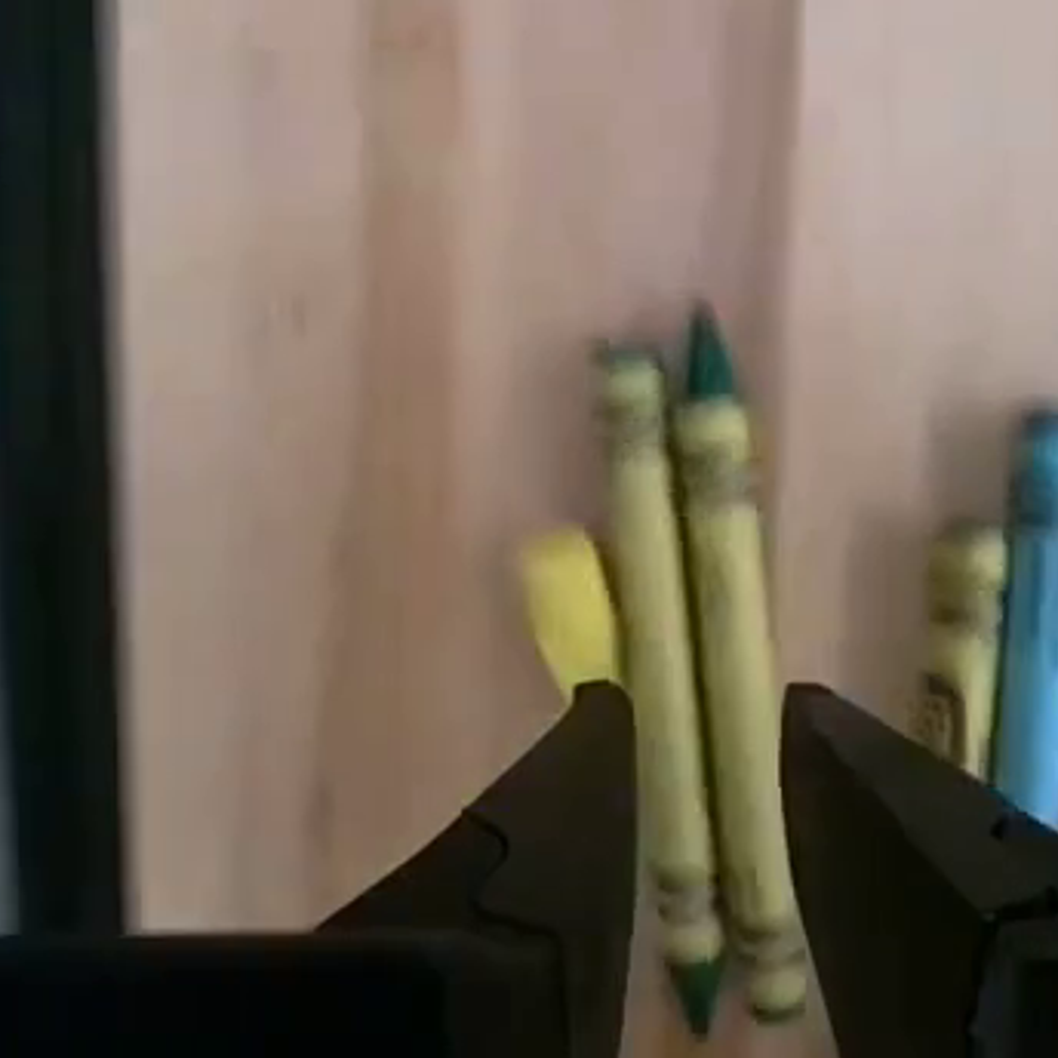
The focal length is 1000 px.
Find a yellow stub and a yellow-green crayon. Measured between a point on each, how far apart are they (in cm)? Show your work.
Yellow stub: at (570, 613), depth: about 12.6 cm
Yellow-green crayon: at (715, 432), depth: about 12.3 cm
Difference across the image: about 2.9 cm
Depth difference = 12.6 - 12.3 = 0.3 cm
Straight-line distance = sqrt(difference across the image^2 + depth difference^2) = sqrt(2.9^2 + 0.3^2) = 2.9 cm
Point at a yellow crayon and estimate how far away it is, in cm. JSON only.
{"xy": [967, 555], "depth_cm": 12.0}
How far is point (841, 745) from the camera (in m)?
0.09
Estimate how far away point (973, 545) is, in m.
0.12
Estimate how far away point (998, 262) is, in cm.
11.9
